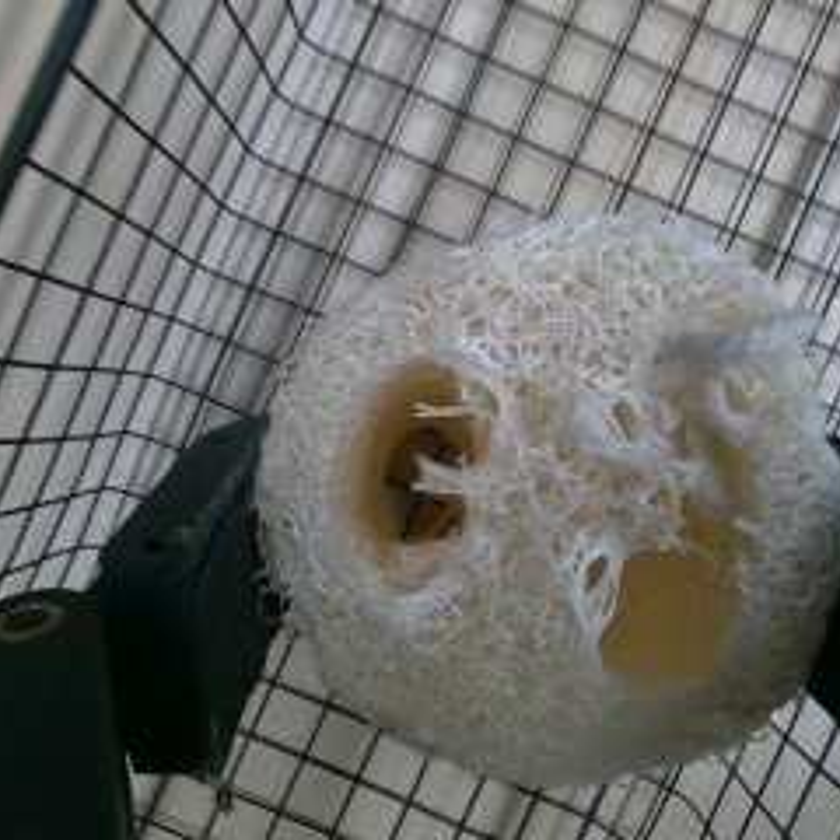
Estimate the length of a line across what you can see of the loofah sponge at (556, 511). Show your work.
Real size: about 4.9 cm
Edges: (492, 241), (619, 772)
Size in the image = sqrt((619 - 492)^2 + (772 - 241)^2) = 546 px
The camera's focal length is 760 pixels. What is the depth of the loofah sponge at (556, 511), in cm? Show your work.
Depth = focal length * real size / size in the image = 760 * 4.9 / 546 = 6.8 cm
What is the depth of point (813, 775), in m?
0.165
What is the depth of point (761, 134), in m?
0.165
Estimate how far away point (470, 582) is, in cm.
6.5
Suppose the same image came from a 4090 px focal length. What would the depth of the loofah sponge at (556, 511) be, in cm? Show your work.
Depth = focal length * real size / size in the image = 4090 * 4.9 / 546 = 36.7 cm
